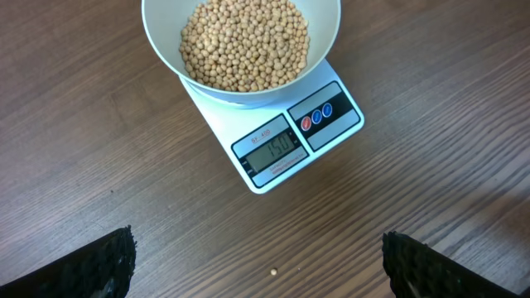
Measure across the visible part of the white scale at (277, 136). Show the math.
Real size ≈ 15.1 cm
Edges: (218, 139), (331, 66)
Apparent size = √((331 - 218)² + (139 - 66)²) = 135 px
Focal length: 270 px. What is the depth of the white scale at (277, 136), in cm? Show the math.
Depth = focal length · real size / apparent size = 270 · 15.1 / 135 = 30.2 cm
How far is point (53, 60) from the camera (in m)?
0.315
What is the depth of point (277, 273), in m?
0.286
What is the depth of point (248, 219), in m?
0.294
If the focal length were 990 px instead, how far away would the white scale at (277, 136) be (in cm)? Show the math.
Depth = focal length · real size / apparent size = 990 · 15.1 / 135 = 110.7 cm
